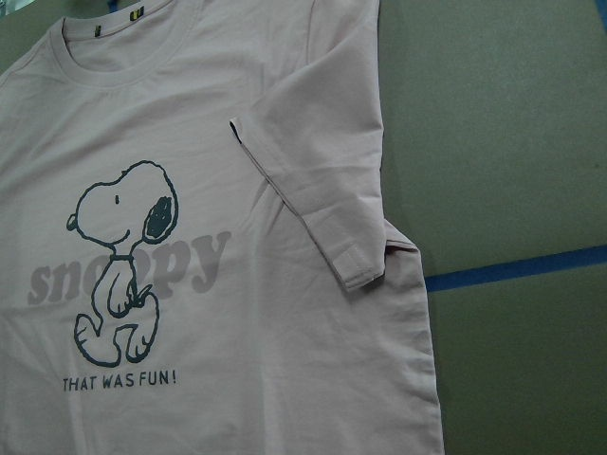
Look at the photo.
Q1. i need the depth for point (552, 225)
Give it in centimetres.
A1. 26.2 cm.

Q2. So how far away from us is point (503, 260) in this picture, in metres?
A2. 0.267 m.

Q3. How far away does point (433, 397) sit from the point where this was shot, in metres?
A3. 0.263 m.

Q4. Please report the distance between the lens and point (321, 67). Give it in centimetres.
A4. 34.3 cm.

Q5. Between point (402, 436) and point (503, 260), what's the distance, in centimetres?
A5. 12.3 cm.

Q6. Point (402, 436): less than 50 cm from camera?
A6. Yes.

